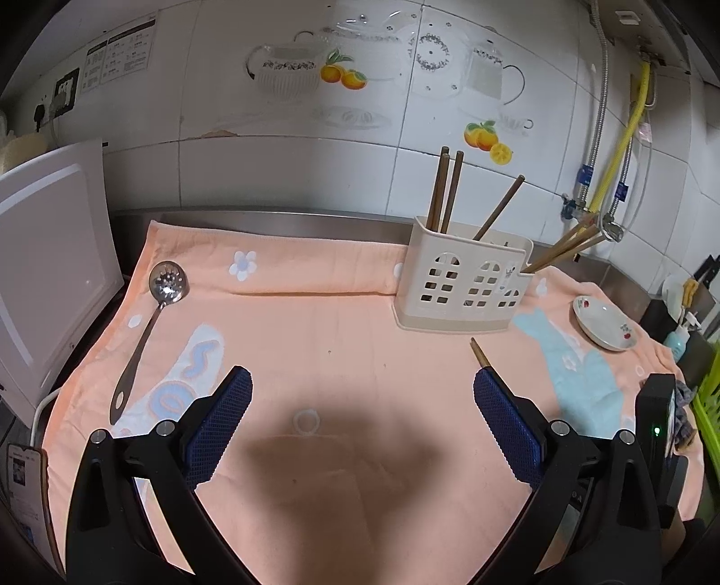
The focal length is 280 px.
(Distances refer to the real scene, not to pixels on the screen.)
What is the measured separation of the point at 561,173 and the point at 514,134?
0.14m

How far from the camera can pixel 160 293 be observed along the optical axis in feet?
1.06

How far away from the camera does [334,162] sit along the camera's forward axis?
0.36 metres

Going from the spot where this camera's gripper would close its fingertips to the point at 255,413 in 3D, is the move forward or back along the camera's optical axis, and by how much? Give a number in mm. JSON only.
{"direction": "forward", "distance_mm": 99}

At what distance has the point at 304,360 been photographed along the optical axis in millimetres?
298

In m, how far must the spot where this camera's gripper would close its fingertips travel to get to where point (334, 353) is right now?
0.19

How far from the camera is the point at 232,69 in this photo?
0.26 metres

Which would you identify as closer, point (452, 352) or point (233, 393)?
point (233, 393)

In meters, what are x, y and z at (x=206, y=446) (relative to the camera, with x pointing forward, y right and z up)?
(0.066, -0.048, -0.048)

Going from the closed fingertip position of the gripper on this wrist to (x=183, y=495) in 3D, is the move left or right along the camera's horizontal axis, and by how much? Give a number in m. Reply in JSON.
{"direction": "left", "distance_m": 0.040}

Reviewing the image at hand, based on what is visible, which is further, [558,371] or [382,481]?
[558,371]

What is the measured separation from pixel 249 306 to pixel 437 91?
0.41 meters

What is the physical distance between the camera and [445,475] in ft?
0.66

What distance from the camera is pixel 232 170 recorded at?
13.48 inches

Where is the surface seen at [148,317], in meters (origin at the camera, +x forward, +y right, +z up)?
(0.296, -0.294, -0.037)

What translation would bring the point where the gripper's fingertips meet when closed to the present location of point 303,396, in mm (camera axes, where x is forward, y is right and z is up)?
(127, -58, -70)

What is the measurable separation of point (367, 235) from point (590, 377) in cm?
43.1

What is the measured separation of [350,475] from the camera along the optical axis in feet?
0.64

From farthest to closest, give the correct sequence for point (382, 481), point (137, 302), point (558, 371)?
1. point (558, 371)
2. point (137, 302)
3. point (382, 481)

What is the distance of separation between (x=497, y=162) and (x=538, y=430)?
44.3cm

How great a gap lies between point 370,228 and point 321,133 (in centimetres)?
15.5

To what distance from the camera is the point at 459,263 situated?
0.32 metres

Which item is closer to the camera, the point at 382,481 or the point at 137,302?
the point at 382,481

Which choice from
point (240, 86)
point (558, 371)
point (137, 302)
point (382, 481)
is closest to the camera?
point (382, 481)

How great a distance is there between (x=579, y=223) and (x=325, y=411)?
38.8 centimetres

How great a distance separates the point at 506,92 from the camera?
1.030ft

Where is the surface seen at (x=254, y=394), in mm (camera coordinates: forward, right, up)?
(247, -107, -102)
